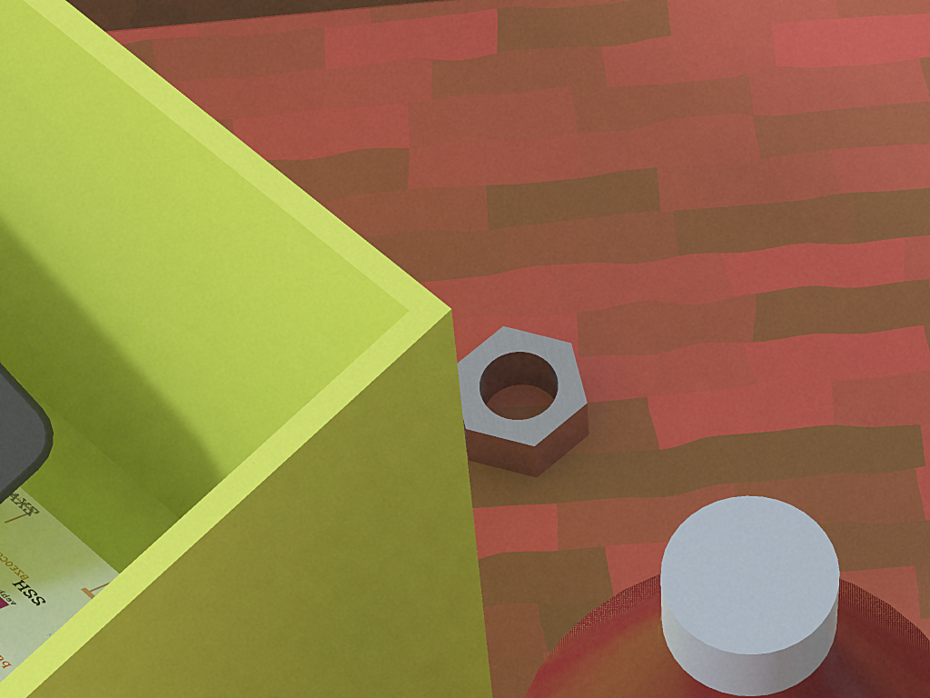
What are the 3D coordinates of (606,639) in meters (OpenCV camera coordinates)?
(0.025, 0.052, 0.721)

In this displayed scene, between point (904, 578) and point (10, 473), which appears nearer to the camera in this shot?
point (10, 473)

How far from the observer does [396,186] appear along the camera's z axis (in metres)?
1.087

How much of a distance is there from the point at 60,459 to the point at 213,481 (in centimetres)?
7.1

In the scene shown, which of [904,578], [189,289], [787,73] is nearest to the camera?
[189,289]

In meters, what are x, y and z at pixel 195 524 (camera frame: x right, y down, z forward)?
(-0.053, 0.035, 0.786)

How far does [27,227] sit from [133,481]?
104 mm

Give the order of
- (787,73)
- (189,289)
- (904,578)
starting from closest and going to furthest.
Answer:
1. (189,289)
2. (904,578)
3. (787,73)

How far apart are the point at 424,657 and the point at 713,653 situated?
0.252m

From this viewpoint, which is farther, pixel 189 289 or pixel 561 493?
pixel 561 493

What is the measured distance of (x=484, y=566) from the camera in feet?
3.366

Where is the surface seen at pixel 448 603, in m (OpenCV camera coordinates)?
(-0.004, 0.058, 0.904)

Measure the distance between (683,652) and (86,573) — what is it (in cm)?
31.4

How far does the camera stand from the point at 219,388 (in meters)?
0.936

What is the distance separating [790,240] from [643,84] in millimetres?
64

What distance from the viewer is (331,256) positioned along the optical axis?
0.820 meters

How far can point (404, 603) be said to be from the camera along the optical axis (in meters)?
0.884

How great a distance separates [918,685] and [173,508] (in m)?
0.350

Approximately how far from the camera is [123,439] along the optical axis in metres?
1.023

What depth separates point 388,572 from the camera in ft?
2.843

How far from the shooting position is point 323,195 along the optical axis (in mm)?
1087

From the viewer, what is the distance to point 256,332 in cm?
88.8

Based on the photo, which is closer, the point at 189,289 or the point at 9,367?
the point at 189,289
